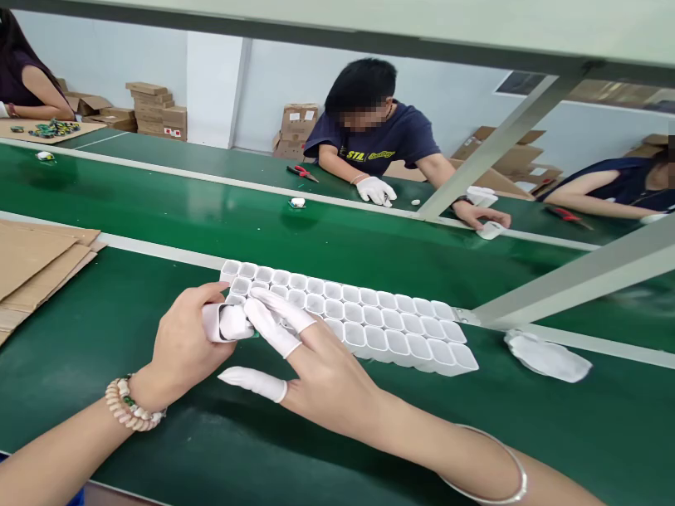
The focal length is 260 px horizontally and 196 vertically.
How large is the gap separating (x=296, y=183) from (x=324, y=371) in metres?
0.823

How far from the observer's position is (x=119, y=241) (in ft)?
1.271

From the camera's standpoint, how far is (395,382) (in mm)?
386

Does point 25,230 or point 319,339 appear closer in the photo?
point 319,339

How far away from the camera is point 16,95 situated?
2.209 feet

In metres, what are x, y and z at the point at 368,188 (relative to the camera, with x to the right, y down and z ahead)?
(0.080, -0.259, 0.906)

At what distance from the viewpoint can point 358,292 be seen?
460 millimetres

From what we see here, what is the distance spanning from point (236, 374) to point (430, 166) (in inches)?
41.63

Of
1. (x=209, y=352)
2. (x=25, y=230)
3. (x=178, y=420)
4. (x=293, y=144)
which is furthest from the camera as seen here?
(x=293, y=144)

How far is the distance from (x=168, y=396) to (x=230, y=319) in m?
0.107

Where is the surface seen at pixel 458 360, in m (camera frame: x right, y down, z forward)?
(0.141, 0.183, 0.417)

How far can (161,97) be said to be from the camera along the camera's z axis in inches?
92.74

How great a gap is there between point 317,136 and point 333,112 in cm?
11.9

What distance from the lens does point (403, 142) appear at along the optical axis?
110.1 centimetres

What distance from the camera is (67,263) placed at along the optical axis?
0.298 meters

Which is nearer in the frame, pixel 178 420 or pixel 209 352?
pixel 209 352

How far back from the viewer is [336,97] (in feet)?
2.967

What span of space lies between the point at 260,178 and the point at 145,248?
524 millimetres

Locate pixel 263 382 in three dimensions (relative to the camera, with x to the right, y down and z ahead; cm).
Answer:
(-5.2, 12.8, 18.7)

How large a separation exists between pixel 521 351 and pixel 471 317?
79 mm

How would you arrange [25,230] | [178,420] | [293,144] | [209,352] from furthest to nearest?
[293,144] > [25,230] > [178,420] > [209,352]

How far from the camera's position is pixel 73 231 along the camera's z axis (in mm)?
350
